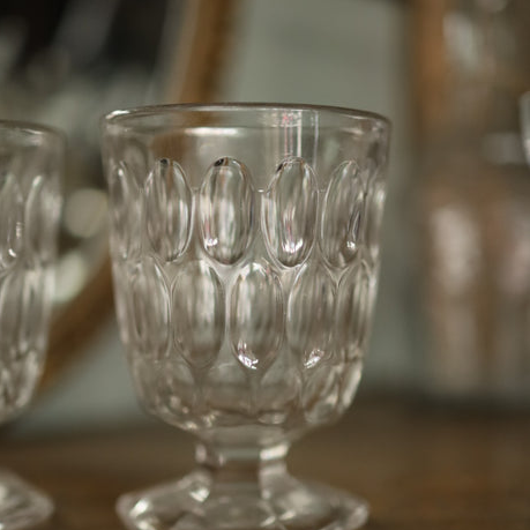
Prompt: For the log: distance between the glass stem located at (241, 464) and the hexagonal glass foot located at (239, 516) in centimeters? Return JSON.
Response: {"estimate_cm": 1.9}

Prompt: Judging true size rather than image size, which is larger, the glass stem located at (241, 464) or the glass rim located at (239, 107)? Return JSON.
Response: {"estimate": "glass rim"}

